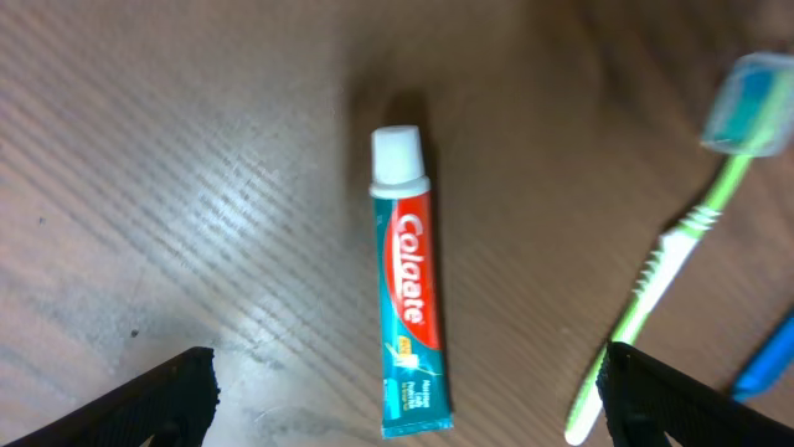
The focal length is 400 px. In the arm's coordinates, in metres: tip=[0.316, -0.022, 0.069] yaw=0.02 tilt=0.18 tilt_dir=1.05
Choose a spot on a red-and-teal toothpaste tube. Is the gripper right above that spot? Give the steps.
Red-and-teal toothpaste tube: pixel (407, 309)
Where the gripper would land: (382, 266)
Gap right in the image ≈ 0.010 m
Gap up in the image ≈ -0.018 m
Image right, in the arm's axes = (cos(yaw), sin(yaw)) = (cos(0.02), sin(0.02)) = (1.000, 0.020)
Image up, in the arm's axes = (-sin(yaw), cos(yaw)) = (-0.020, 1.000)
Move = gap right · image right + gap up · image up = 0.010 · (1.000, 0.020) + (-0.018) · (-0.020, 1.000) = (0.010, -0.018) m
Target = tip + move = (0.316, -0.022) + (0.010, -0.018) = (0.326, -0.040) m
Distance to move = √(0.010² + (-0.018)²) = 0.021 m
Lined up (within 0.02 m)? 0.021 ≥ 0.02, so no
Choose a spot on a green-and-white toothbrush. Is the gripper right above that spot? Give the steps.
Green-and-white toothbrush: pixel (658, 279)
Where the gripper would land: (382, 266)
Gap right in the image ≈ 0.124 m
Gap up in the image ≈ -0.014 m
Image right, in the arm's axes = (cos(yaw), sin(yaw)) = (cos(0.02), sin(0.02)) = (1.000, 0.020)
Image up, in the arm's axes = (-sin(yaw), cos(yaw)) = (-0.020, 1.000)
Move = gap right · image right + gap up · image up = 0.124 · (1.000, 0.020) + (-0.014) · (-0.020, 1.000) = (0.124, -0.012) m
Target = tip + move = (0.316, -0.022) + (0.124, -0.012) = (0.440, -0.034) m
Distance to move = √(0.124² + (-0.012)²) = 0.125 m
Lined up (within 0.02 m)? 0.125 ≥ 0.02, so no
